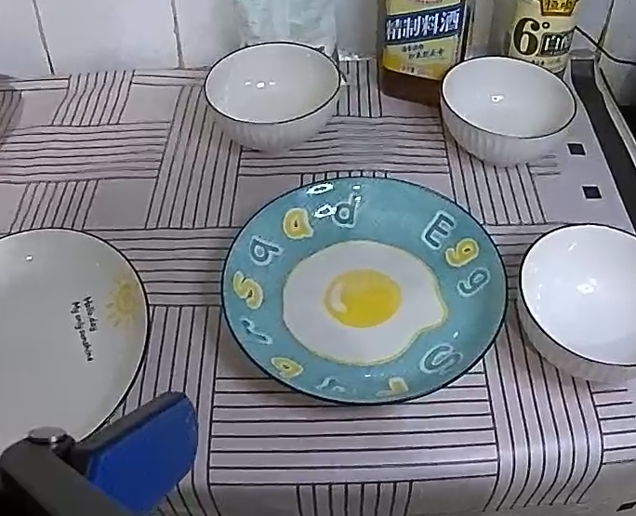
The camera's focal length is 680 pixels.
Prompt: I want to know how far point <391, 202> is from the camera. [cm]
Response: Approximately 53.5 cm.

Prompt: If I'm looking through this camera, how far away is point <618, 359>? [cm]
Response: Depth: 43.9 cm.

Prompt: Range to point <126, 243>? [cm]
Response: The camera is 54.5 cm from point <126, 243>.

Prompt: distance from camera to point <439, 3>? [cm]
Response: Maybe 56.4 cm.

Prompt: Give the depth of point <227, 318> relative to the camera. [cm]
Response: The camera is 45.3 cm from point <227, 318>.

